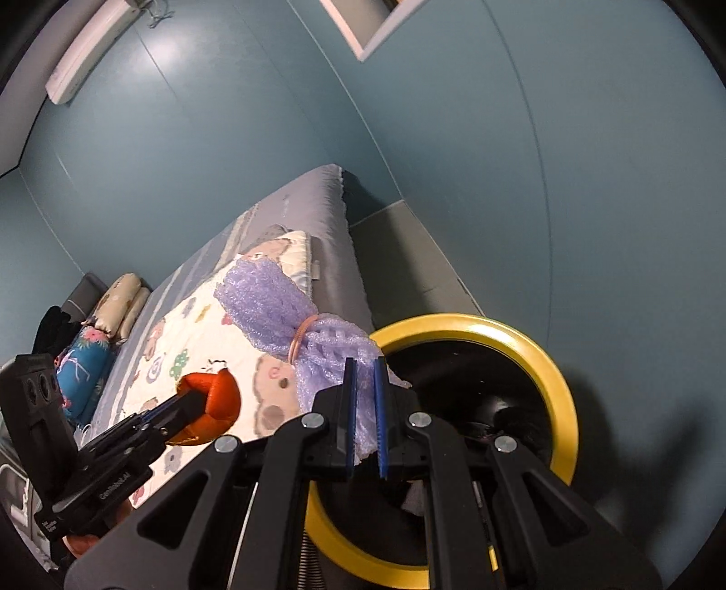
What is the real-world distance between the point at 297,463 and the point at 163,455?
61.3cm

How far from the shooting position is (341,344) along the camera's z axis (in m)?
0.13

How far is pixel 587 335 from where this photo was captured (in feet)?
0.84

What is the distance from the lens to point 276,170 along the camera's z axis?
1526mm

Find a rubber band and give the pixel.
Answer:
(300,335)

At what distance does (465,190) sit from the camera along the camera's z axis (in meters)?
0.50

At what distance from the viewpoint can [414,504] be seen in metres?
0.32

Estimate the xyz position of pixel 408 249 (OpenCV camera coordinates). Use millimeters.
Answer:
(214, -221, 1367)

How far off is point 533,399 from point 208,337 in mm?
657

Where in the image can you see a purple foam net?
[291,313]

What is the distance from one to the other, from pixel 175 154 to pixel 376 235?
4.659 ft

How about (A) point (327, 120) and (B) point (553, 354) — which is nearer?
(B) point (553, 354)

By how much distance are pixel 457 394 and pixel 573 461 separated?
0.640 feet

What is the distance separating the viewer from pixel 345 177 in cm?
162.4

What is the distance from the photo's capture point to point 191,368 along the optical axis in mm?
554

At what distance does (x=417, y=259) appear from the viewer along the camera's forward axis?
128.3cm

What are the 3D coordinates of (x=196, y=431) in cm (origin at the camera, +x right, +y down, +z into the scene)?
(-11.3, 9.2, 14.6)

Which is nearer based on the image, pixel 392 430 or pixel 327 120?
pixel 392 430

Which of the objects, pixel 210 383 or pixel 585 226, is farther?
pixel 585 226
